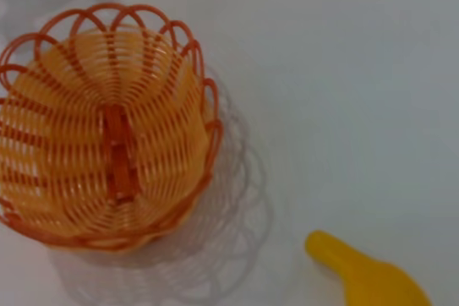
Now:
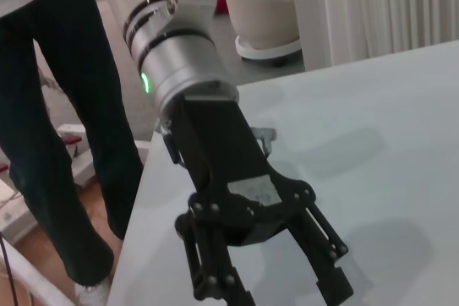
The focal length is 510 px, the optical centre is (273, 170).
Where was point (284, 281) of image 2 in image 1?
out of view
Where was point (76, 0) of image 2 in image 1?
out of view
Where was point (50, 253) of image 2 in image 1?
out of view
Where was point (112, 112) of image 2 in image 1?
out of view
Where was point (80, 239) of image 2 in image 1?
out of view
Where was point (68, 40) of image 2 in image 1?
out of view
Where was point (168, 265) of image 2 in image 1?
out of view
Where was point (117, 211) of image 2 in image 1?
out of view
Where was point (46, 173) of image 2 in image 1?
out of view
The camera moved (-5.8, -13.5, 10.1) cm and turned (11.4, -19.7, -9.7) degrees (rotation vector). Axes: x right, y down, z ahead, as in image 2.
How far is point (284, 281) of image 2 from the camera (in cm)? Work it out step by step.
Match in image 1: out of view, so can't triangulate
Estimated depth ≈ 37.9 cm
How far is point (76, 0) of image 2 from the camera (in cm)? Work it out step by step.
Match in image 1: out of view, so can't triangulate
Estimated depth ≈ 107.0 cm
